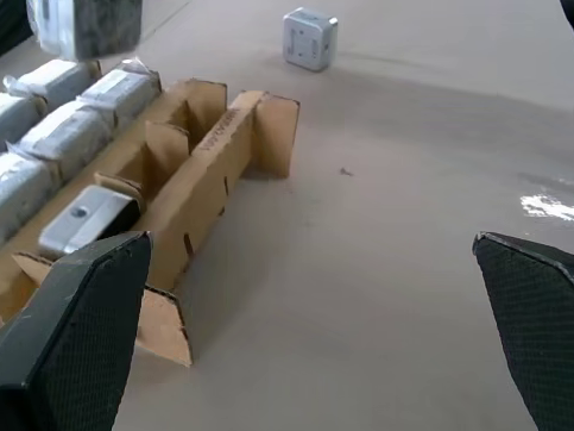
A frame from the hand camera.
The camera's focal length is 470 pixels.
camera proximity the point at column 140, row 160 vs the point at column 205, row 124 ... The point at column 140, row 160
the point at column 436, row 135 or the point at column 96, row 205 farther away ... The point at column 436, row 135
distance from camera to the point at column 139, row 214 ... 7.8 inches
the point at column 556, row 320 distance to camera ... 2.9 inches
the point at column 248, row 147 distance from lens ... 10.5 inches
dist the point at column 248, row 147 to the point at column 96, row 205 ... 4.1 inches
